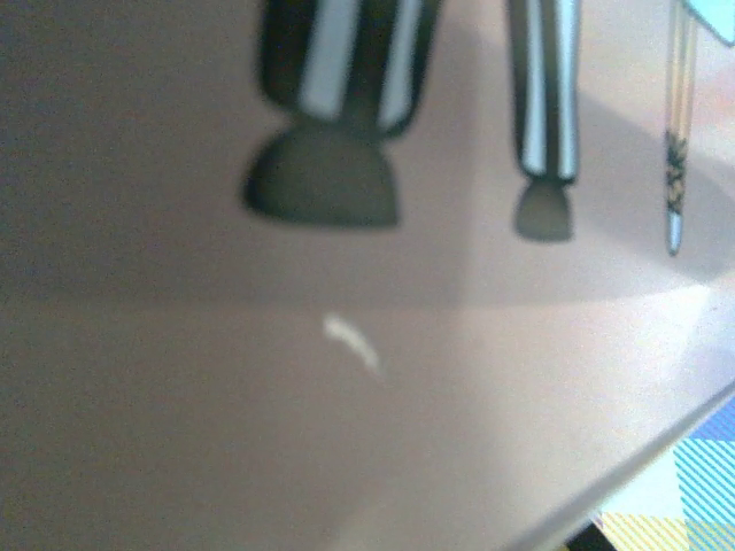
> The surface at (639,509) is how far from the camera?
516 mm
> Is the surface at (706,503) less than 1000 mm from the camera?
yes
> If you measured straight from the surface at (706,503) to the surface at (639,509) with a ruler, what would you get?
74 mm
